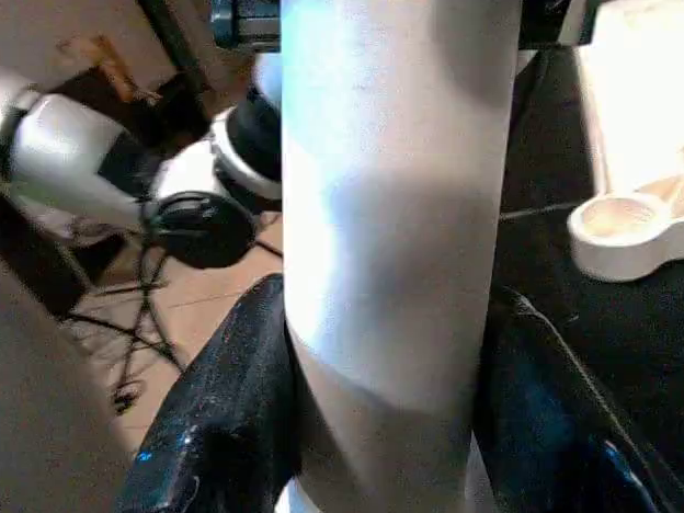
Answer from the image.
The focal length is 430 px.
Where along the depth axis is the tube at [391, 216], counting from the camera? Roughly is fine. Tell me briefly. Estimated at 71 mm.
The point at [496, 125] is how far from the camera? Roughly is fine. Tell me briefly. I'd estimate 72 mm.
Out of the point at [235, 351] and the point at [163, 224], which is closer in? Tell me briefly. The nearer one is the point at [235, 351].
Depth estimate for the point at [310, 443], please. Roughly is fine. Tell me briefly. The depth is 86 mm.
What is the depth value of the point at [328, 242]? Roughly is fine. Tell me briefly. It's 75 mm away.
What's the depth to the point at [296, 282]? Roughly is fine. Tell me briefly. I'd say 81 mm.
What's the distance from my viewpoint to the point at [350, 434]? Roughly is fine. Tell me briefly. Roughly 81 mm.
